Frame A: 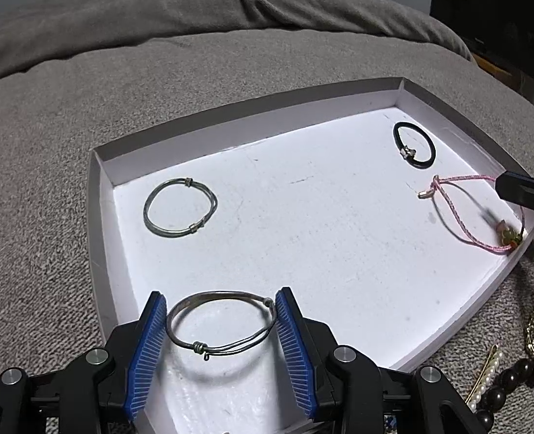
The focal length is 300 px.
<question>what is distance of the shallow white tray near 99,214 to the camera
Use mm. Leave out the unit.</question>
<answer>144</answer>
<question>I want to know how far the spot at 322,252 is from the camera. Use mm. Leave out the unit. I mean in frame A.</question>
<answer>164</answer>
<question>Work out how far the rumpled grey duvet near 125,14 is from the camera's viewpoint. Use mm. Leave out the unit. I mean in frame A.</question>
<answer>443</answer>
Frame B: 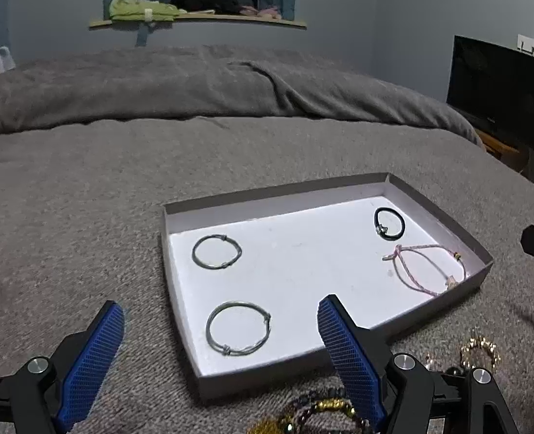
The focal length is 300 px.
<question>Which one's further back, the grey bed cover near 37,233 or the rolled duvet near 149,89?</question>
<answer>rolled duvet</answer>
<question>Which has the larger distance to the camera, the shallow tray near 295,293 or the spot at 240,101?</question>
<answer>spot at 240,101</answer>
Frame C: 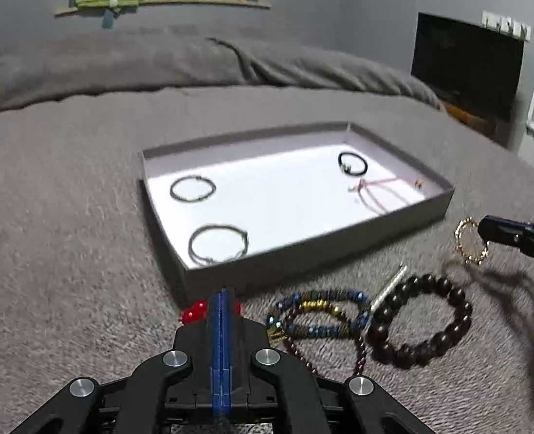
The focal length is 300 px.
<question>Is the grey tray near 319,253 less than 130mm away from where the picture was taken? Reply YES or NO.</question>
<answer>NO</answer>
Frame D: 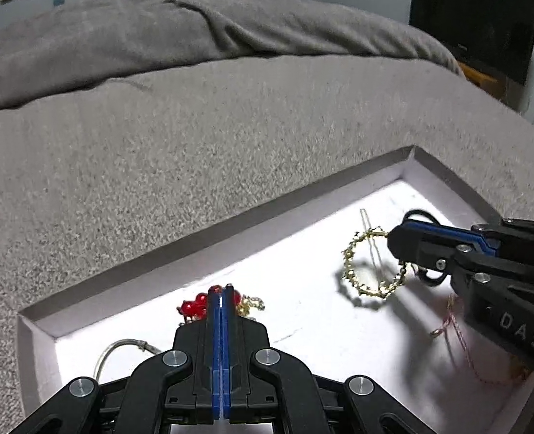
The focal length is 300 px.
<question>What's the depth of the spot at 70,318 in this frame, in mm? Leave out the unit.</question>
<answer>127</answer>
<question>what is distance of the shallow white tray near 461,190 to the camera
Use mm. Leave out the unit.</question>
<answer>198</answer>
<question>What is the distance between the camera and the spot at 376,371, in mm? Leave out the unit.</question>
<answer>135</answer>
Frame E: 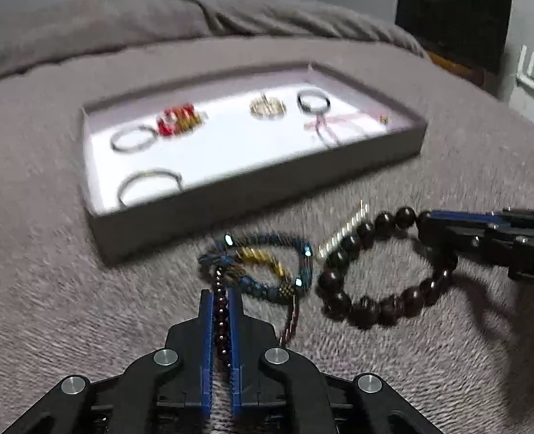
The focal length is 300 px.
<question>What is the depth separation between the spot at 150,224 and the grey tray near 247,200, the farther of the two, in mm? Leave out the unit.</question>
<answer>28</answer>
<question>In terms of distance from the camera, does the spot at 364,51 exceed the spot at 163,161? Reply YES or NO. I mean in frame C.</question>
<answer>YES</answer>
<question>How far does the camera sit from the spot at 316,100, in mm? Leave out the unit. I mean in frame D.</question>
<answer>367</answer>
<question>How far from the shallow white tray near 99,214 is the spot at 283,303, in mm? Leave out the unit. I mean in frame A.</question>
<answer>107</answer>
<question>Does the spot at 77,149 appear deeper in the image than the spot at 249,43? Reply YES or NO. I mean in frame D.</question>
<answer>NO</answer>
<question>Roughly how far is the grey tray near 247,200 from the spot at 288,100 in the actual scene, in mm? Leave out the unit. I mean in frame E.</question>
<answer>199</answer>
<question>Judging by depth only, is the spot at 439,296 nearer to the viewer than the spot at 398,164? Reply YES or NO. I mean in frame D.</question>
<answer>YES</answer>
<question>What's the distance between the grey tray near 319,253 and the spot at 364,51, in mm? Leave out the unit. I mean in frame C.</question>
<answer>2336</answer>
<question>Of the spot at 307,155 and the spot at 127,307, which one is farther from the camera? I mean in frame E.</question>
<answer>spot at 307,155</answer>
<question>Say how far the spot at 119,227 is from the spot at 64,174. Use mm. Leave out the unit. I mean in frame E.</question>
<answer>121</answer>
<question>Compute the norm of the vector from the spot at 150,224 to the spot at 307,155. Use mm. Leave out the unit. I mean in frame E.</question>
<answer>102</answer>
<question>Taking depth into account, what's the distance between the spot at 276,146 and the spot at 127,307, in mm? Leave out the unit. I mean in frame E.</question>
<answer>181</answer>
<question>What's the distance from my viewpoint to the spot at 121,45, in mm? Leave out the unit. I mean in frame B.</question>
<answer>1690</answer>
